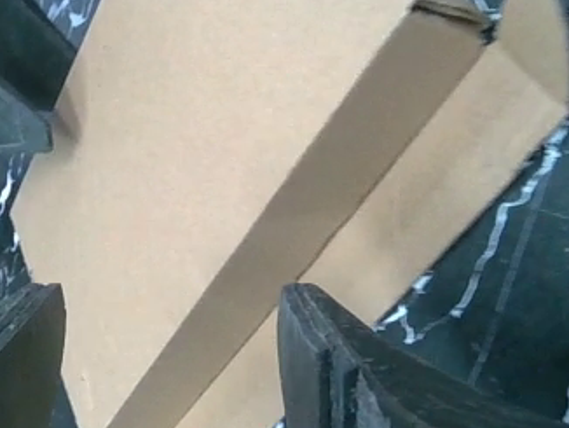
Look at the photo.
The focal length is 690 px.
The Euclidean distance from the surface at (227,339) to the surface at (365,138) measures 0.087 m.
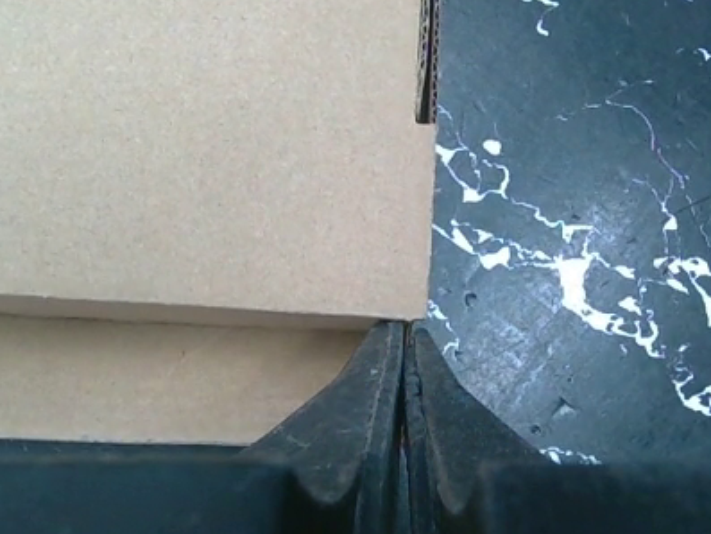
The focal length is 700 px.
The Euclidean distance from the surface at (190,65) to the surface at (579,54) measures 0.101 m.
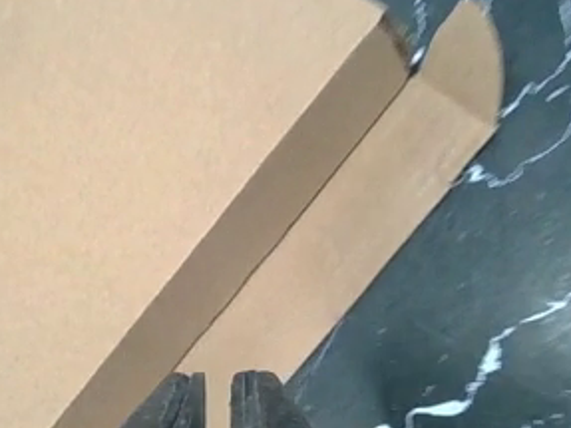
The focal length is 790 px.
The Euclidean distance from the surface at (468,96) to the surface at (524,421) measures 0.087 m.
